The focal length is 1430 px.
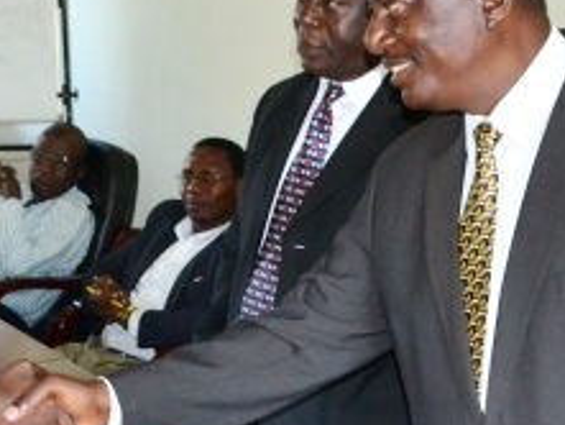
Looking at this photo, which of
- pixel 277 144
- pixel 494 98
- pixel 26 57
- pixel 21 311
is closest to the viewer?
pixel 494 98

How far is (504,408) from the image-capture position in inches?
66.2

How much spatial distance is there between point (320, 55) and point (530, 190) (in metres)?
0.93

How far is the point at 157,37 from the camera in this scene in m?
5.68

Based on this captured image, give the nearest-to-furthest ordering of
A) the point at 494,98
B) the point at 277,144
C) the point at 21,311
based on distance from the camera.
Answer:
the point at 494,98 < the point at 277,144 < the point at 21,311

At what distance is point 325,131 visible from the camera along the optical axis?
2.64 metres

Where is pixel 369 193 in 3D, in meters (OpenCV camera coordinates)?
(0.12, -0.03, 2.00)

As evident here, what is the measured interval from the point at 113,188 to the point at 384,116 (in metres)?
2.71

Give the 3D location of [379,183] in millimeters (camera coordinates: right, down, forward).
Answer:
(131, -39, 1988)

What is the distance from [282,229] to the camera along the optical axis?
2.64 metres

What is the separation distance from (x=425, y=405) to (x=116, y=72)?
449 centimetres

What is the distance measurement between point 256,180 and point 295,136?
0.37 ft

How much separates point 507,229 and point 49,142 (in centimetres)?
355

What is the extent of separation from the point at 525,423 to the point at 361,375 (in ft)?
2.52

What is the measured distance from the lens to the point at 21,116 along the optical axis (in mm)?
6169

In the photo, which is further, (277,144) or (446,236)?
(277,144)

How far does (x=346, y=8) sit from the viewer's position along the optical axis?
8.42 feet

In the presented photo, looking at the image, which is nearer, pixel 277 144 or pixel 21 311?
pixel 277 144

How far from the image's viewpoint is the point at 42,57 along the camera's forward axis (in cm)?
615

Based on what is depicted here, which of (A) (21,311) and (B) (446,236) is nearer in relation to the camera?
(B) (446,236)

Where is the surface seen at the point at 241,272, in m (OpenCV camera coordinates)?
(-0.08, 0.11, 2.74)

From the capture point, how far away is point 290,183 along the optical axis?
2.66m

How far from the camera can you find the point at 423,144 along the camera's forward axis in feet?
6.39
